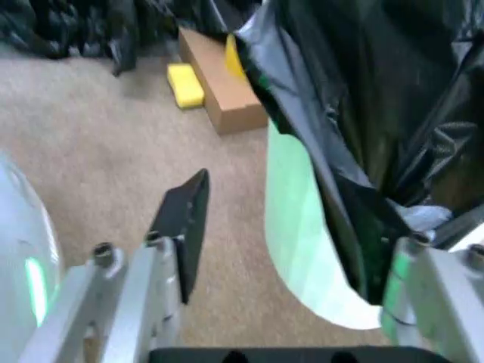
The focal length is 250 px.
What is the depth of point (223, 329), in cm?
37.6
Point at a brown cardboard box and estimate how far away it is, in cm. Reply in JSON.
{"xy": [234, 109], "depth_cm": 58.3}
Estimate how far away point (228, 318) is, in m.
0.39
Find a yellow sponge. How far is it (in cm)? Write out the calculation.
Location: (187, 88)
Opposite edges: (172, 89), (198, 80)
Size in the image = √((198 − 172)² + (89 − 80)²) = 28 px
Real size ≈ 6.7 cm
Depth = focal length × real size ÷ size in the image = 250 × 6.7 ÷ 28 = 59.8 cm
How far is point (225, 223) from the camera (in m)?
0.48
